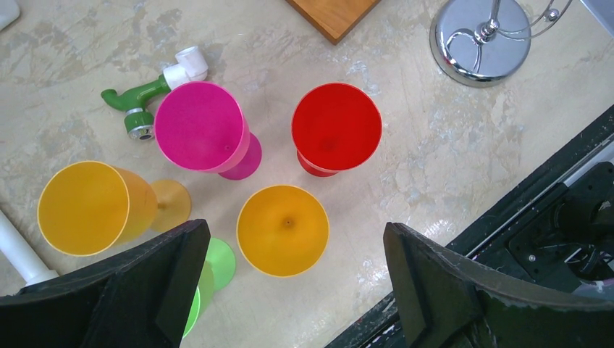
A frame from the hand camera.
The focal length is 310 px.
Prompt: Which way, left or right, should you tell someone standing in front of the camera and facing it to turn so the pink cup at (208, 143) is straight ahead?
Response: Right

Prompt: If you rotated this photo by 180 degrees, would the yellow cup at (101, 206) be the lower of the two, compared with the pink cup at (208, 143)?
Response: No

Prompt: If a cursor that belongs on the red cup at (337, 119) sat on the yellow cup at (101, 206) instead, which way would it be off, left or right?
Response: Left

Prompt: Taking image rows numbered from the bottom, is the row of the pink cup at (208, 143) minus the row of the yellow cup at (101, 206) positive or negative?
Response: Positive

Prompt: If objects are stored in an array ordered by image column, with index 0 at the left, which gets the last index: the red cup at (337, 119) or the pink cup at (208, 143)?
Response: The red cup

